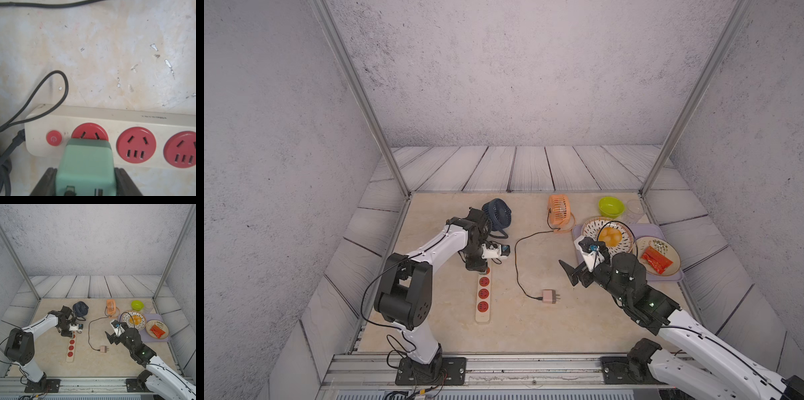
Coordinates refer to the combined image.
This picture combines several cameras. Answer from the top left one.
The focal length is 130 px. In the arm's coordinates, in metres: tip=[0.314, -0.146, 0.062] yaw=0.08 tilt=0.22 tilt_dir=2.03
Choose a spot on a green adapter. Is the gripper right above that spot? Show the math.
Green adapter: pixel (85, 162)
Where the gripper would land: (81, 170)
Error right in the picture ≈ 0.004 m
Error up in the picture ≈ 0.011 m
Picture right, in the arm's axes = (cos(yaw), sin(yaw)) = (cos(0.08), sin(0.08)) = (0.997, 0.080)
Picture up, in the arm's axes = (-sin(yaw), cos(yaw)) = (-0.080, 0.997)
Move = error right × picture right + error up × picture up = 0.004 × (0.997, 0.080) + 0.011 × (-0.080, 0.997) = (0.003, 0.011) m
Goal = tip + move = (0.314, -0.146) + (0.003, 0.011) = (0.317, -0.135) m
Length of the move = √(0.003² + 0.011²) = 0.011 m
Lined up (within 0.02 m)? 0.011 < 0.02, so yes
